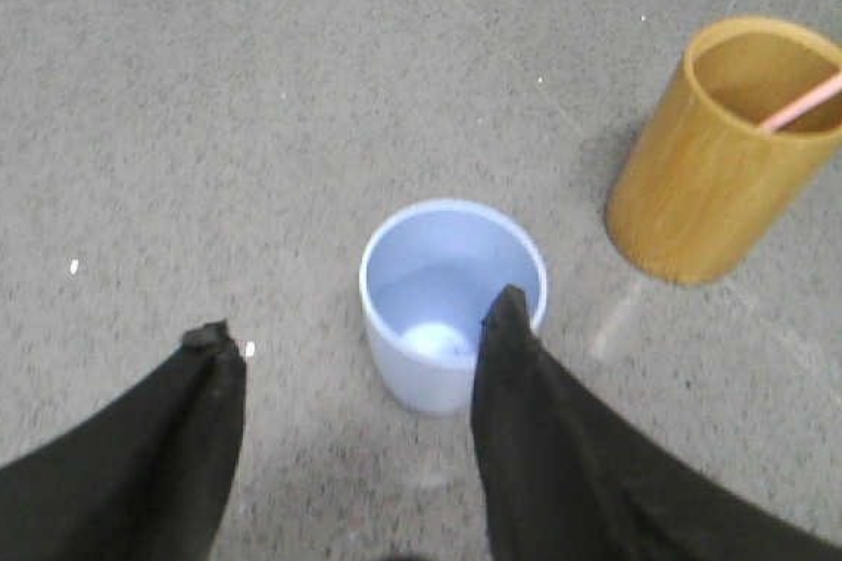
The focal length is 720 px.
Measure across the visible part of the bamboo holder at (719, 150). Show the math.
True size ≈ 14.8 cm
Edges: (667, 280), (800, 27)
Size in the image = √((800 − 667)² + (280 − 27)²) = 286 px
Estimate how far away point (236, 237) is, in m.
0.438
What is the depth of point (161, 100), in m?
0.500
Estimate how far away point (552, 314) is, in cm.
40.9
